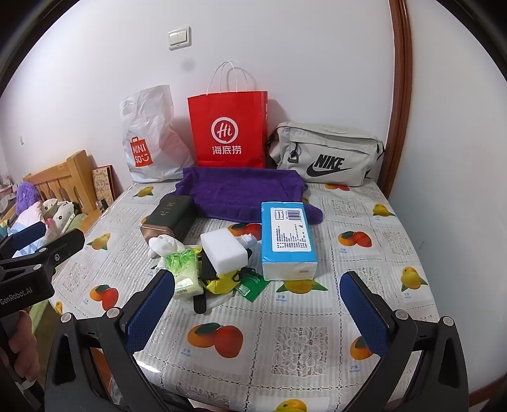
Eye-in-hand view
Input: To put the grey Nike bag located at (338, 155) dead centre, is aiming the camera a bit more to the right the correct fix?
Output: Yes
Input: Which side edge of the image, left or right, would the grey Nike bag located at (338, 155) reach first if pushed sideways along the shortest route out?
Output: Right
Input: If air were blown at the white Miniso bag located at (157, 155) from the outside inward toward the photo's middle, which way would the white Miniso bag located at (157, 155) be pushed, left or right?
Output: Right
